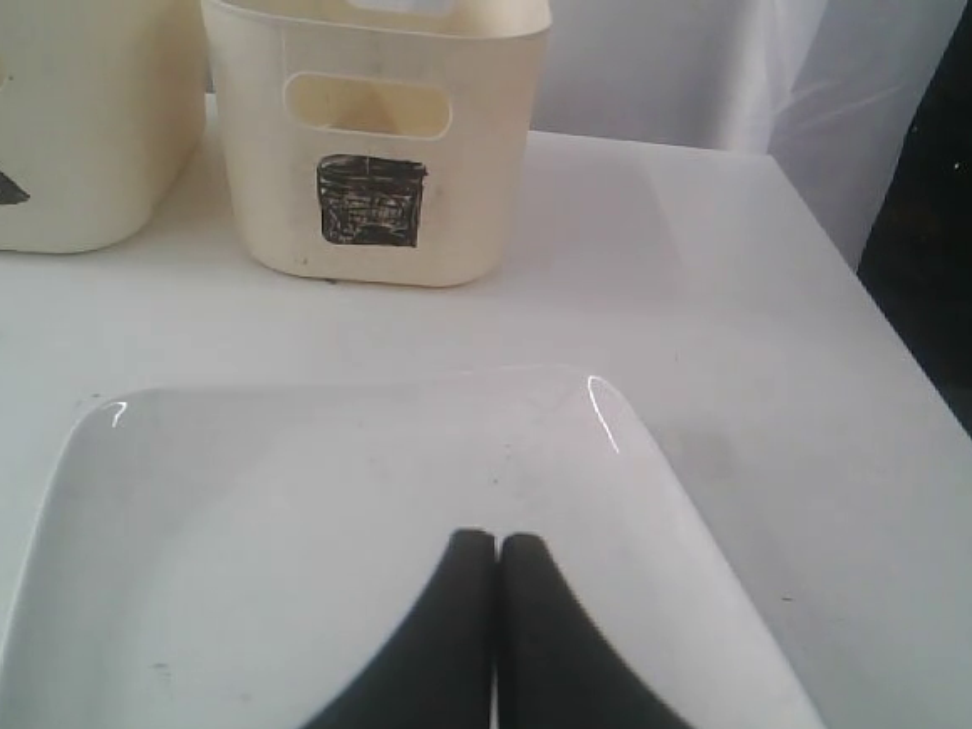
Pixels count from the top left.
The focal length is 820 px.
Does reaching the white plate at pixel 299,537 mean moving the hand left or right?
left
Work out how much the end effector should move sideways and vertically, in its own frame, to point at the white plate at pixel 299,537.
left: 7.8 centimeters, down: 10.9 centimeters
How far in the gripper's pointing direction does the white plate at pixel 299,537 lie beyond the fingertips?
19.2 centimeters
